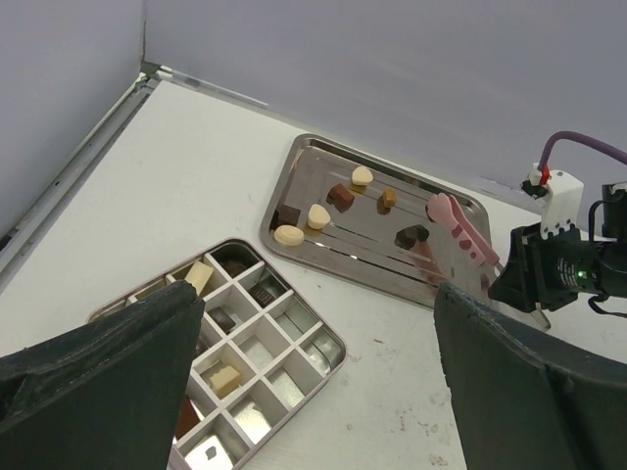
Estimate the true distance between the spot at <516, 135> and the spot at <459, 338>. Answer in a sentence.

The distance from the spot at <516, 135> to the spot at <459, 338> is 70.2cm.

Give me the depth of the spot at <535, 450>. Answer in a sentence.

The distance between the camera and the spot at <535, 450> comes out to 7.4cm.

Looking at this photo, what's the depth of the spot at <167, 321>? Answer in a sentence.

Seen from the camera, the spot at <167, 321> lies at a depth of 11.9cm.

